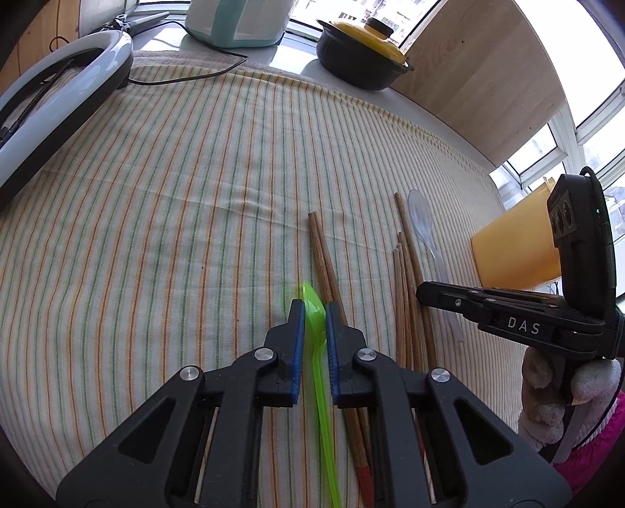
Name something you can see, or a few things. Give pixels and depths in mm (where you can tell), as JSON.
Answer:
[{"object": "yellow container", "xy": [511, 250], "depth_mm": 203}, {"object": "dark pot", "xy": [363, 55], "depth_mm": 267}, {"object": "pink sleeve", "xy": [598, 449]}, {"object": "clear plastic spoon", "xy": [419, 219]}, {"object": "striped cloth", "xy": [176, 175], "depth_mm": 134}, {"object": "green plastic spoon", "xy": [316, 331], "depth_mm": 124}]

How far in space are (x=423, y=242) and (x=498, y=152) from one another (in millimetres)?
688

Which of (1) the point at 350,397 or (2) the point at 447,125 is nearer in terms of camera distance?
(1) the point at 350,397

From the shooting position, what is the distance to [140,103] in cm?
13.9

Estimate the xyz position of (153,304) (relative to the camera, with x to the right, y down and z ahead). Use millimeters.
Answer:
(-81, 29, 101)

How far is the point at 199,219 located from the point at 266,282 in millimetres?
54

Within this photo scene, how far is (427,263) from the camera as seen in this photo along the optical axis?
206 mm

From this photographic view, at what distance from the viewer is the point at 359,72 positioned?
11.94 inches

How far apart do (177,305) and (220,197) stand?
7.1 cm

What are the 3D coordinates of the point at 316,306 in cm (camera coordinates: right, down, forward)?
(0.2, 3.2, 12.6)

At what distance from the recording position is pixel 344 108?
0.259 m

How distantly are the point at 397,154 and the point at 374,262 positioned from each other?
16.2 centimetres

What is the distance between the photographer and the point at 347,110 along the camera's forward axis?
0.262 metres

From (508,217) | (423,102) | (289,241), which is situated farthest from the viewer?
(423,102)

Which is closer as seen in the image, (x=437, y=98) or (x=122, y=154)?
(x=122, y=154)

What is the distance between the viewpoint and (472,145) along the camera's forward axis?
0.559m

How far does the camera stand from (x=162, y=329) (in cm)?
9.8

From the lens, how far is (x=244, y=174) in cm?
15.7
